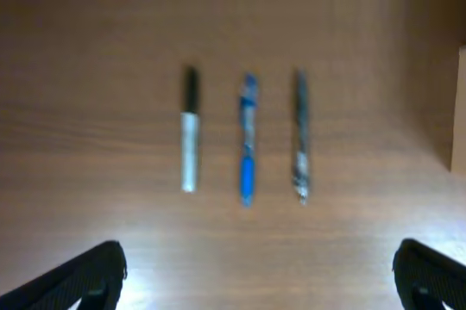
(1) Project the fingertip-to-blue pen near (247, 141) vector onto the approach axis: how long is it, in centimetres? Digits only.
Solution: 21.1
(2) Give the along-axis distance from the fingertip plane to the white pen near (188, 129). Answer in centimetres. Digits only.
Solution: 21.1
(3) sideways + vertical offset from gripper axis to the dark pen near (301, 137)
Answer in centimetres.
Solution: right: 4.1 / down: 4.4
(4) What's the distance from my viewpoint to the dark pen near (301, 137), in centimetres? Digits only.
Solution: 30.5
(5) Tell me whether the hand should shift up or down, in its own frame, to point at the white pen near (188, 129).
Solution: down
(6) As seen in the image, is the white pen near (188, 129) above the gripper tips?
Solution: yes
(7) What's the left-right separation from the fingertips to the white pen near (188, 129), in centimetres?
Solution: left: 8.0
